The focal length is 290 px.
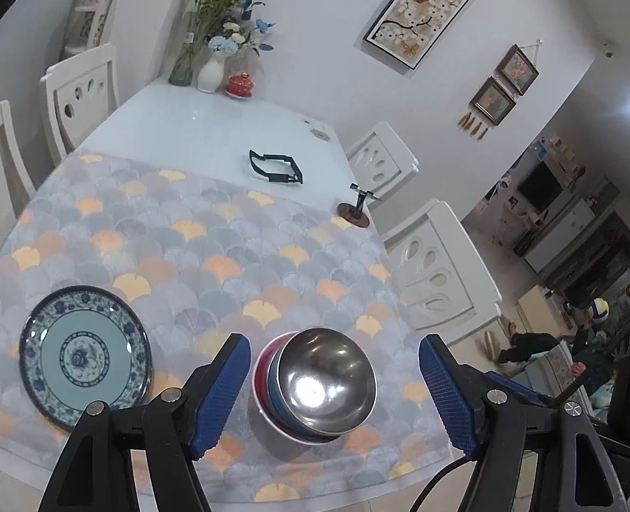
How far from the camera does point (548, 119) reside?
1.128 m

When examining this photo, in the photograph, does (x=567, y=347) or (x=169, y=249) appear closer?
(x=169, y=249)

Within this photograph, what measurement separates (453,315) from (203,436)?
588 mm

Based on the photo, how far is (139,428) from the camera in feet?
0.207

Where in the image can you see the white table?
(205, 129)

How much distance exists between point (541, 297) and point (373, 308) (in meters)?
3.142

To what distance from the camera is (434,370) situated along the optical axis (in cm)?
9.5

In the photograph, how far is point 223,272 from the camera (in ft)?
1.370

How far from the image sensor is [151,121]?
23.91 inches

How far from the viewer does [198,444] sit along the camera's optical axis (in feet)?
0.208

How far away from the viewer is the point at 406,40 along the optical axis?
0.859 meters

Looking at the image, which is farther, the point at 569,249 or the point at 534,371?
the point at 569,249

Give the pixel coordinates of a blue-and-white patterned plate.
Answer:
(84, 358)

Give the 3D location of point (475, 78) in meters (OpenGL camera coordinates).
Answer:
(0.737, 0.848, -0.998)

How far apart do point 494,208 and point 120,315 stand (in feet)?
14.187

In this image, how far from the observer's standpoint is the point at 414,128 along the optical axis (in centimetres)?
121.0

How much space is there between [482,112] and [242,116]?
45.36 inches

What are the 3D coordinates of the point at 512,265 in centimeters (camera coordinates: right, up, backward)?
(311.4, -13.8, -375.5)

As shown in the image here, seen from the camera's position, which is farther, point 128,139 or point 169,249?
point 128,139
